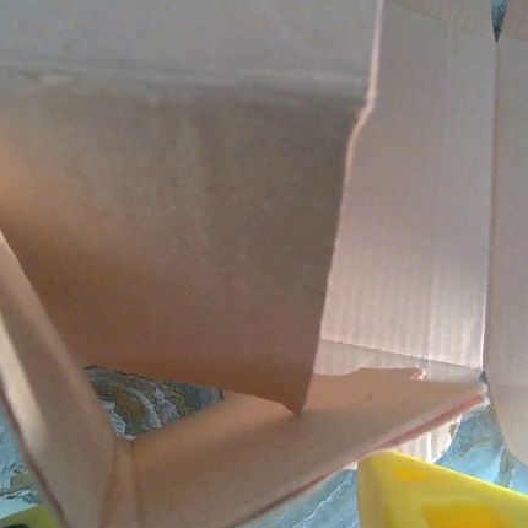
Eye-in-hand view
The range from the camera to the cardboard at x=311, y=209 is six centimetres.
